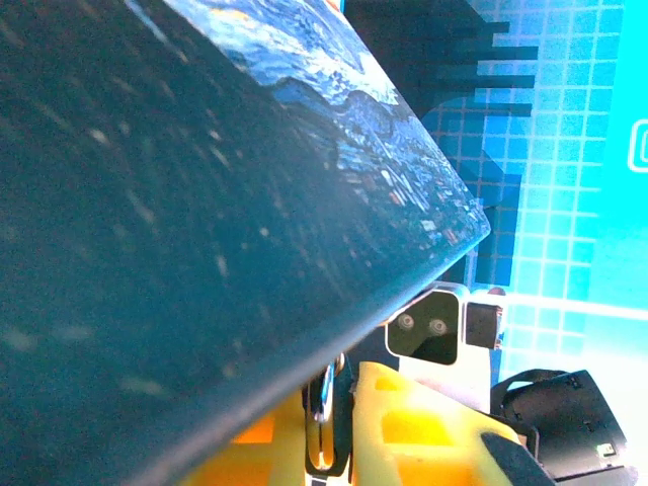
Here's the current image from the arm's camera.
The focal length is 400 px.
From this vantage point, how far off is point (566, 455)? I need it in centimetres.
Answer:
It's about 22.7cm away.
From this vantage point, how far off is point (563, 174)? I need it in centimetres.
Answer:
It's about 59.4cm away.
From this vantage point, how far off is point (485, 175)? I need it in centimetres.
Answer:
It's about 62.2cm away.
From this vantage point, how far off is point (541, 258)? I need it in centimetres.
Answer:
It's about 60.6cm away.
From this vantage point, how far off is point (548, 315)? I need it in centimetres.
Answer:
It's about 60.6cm away.
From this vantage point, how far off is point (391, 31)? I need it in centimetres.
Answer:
It's about 65.0cm away.
